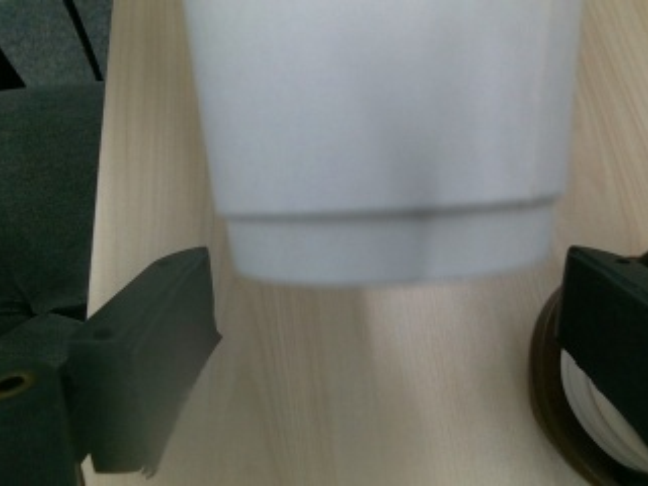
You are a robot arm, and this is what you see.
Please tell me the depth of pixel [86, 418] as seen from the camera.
Around 6.4 centimeters.
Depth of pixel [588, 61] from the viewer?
Around 24.7 centimeters.
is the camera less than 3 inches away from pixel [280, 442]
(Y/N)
N.
